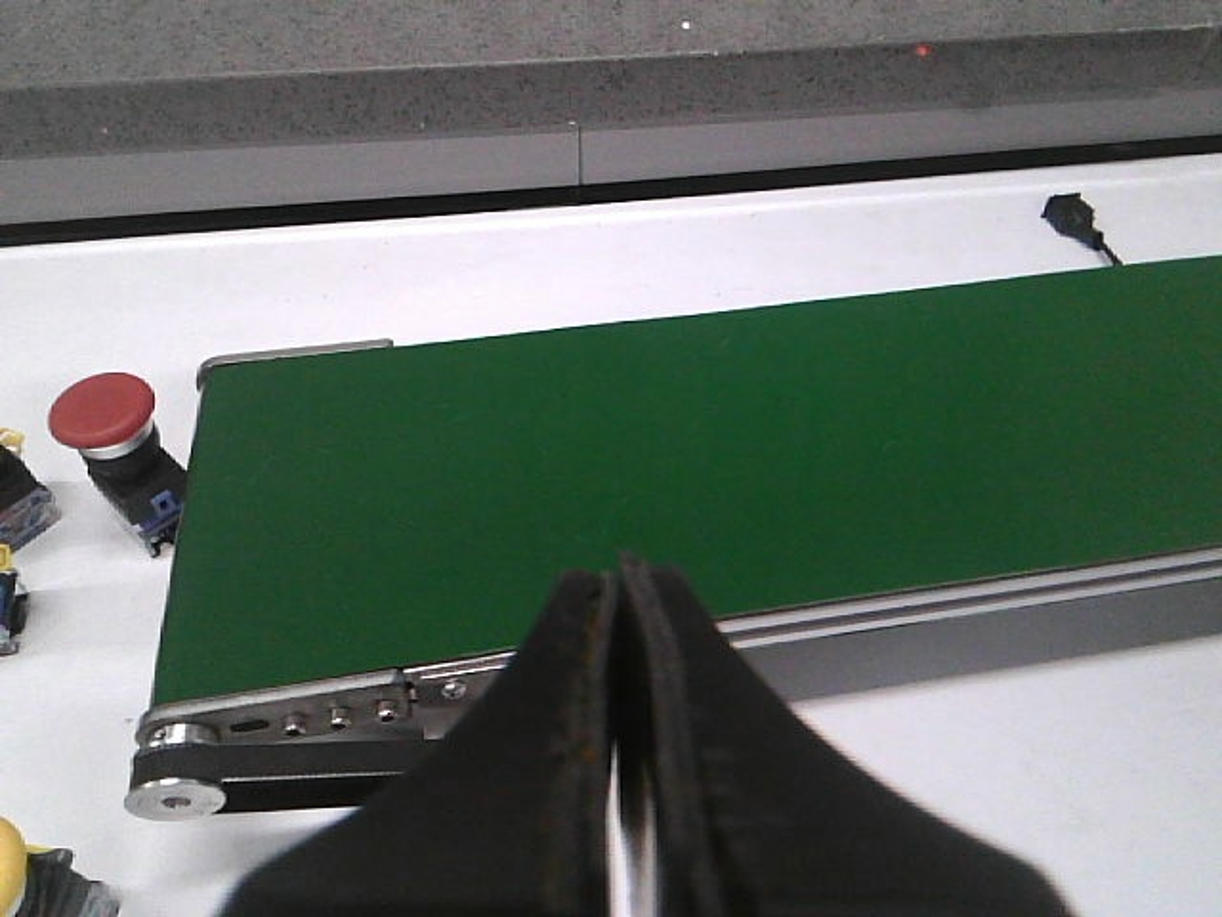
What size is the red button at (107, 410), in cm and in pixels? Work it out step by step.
True span ≈ 3.7 cm
Edge pixels: (50, 410), (151, 410)
Span in pixels = 151 - 50 = 101 px
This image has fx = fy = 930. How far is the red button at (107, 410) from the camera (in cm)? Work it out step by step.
Distance from the camera = focal length · true span / span in pixels = 930 · 3.7 / 101 = 34.1 cm
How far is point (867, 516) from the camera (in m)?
0.340
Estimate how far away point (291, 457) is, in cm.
35.6
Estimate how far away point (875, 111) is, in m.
0.564
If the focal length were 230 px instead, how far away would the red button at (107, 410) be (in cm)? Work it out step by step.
Distance from the camera = focal length · true span / span in pixels = 230 · 3.7 / 101 = 8.4 cm
